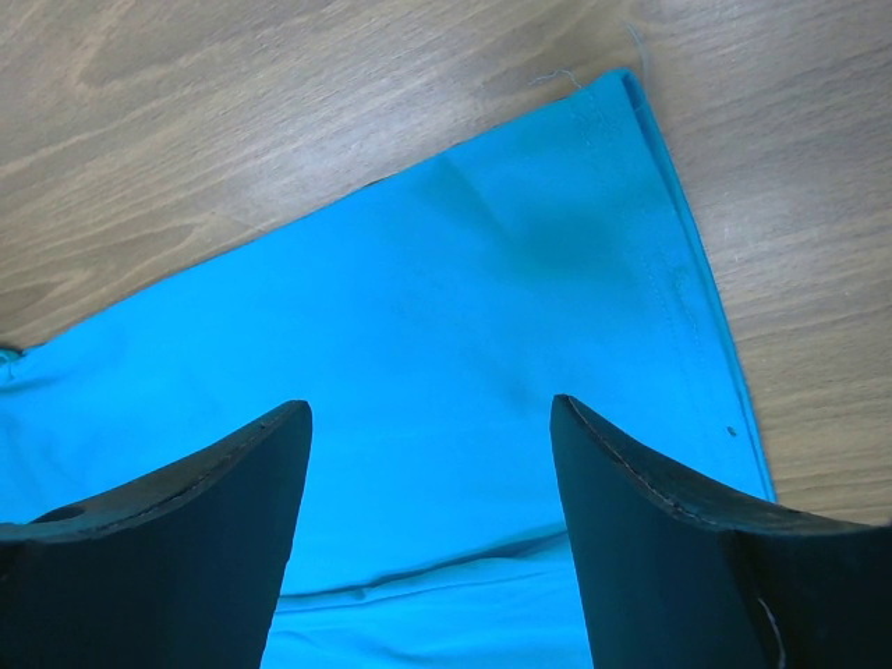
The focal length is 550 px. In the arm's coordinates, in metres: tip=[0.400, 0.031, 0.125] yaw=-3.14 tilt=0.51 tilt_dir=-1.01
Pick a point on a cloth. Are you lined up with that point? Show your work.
Cloth: pixel (527, 265)
Going straight down, the gripper lands at: (499, 291)
Error right in the picture ≈ 0.011 m
Error up in the picture ≈ 0.012 m
Picture right, in the arm's axes = (cos(yaw), sin(yaw)) = (cos(-3.14), sin(-3.14)) = (-1.000, -0.002)
Picture up, in the arm's axes = (-sin(yaw), cos(yaw)) = (0.002, -1.000)
Move = error right × picture right + error up × picture up = 0.011 × (-1.000, -0.002) + 0.012 × (0.002, -1.000) = (-0.011, -0.012) m
Goal = tip + move = (0.400, 0.031) + (-0.011, -0.012) = (0.389, 0.019) m
Length of the move = √((-0.011)² + (-0.012)²) = 0.016 m
Lined up (within 0.02 m)? 0.016 < 0.02, so yes
